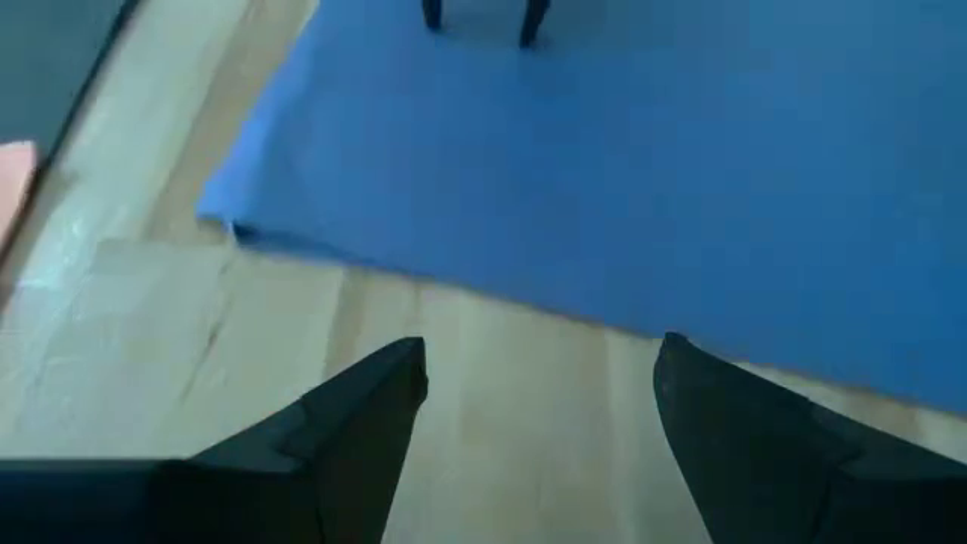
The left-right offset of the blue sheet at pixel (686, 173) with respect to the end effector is 67 millimetres to the right.
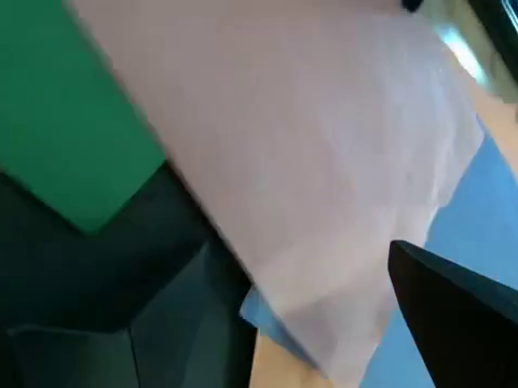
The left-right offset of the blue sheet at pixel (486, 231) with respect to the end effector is 136 millimetres to the right.
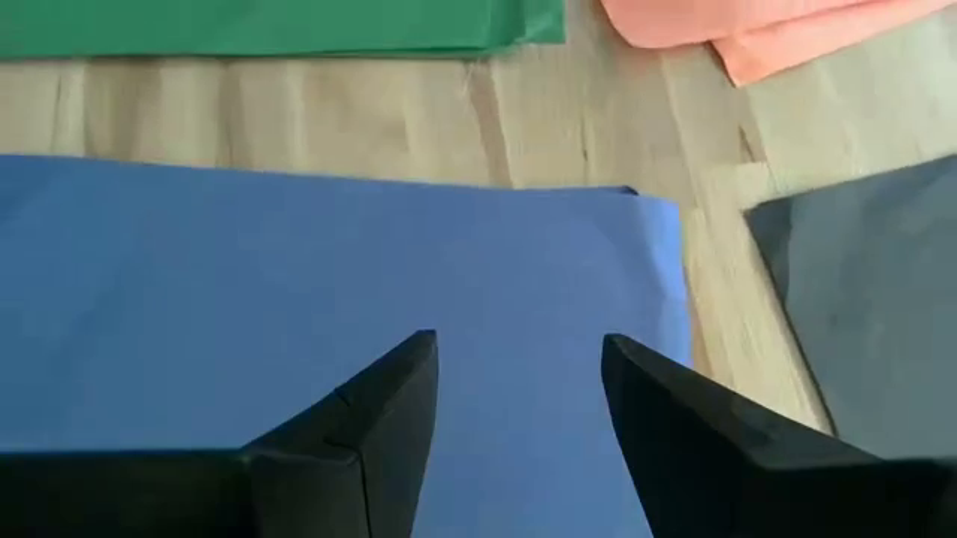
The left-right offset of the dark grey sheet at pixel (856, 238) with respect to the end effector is 173 millimetres to the right.
